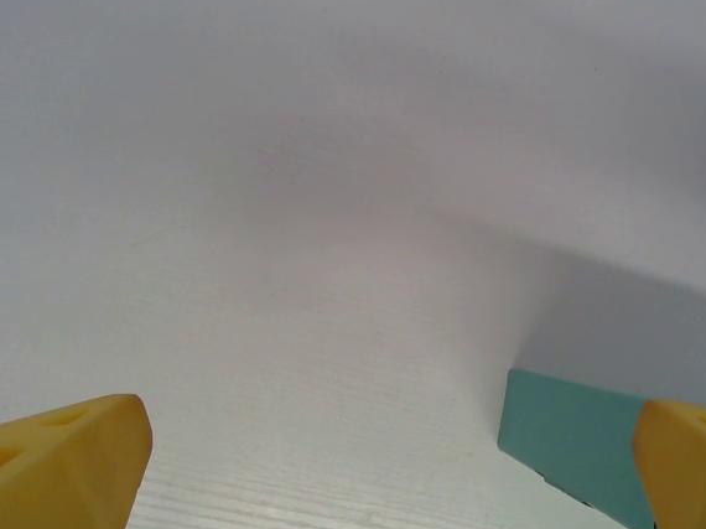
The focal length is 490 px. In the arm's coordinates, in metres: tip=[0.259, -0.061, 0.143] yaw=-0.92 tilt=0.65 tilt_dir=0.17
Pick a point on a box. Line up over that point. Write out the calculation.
Box: at (572, 440)
Going straight down, the gripper lands at: (304, 351)
Error right in the picture ≈ 0.090 m
Error up in the picture ≈ -0.029 m
Picture right, in the arm's axes = (cos(yaw), sin(yaw)) = (cos(-0.92), sin(-0.92)) = (0.606, -0.796)
Picture up, in the arm's axes = (-sin(yaw), cos(yaw)) = (0.796, 0.606)
Move = error right * picture right + error up * picture up = 0.090 * (0.606, -0.796) + (-0.029) * (0.796, 0.606) = (0.031, -0.089) m
New position = tip + move = (0.259, -0.061) + (0.031, -0.089) = (0.290, -0.150) m
Distance to move = sqrt(0.031^2 + (-0.089)^2) = 0.094 m
Lined up before moving (within 0.02 m)? 0.094 >= 0.02, so no
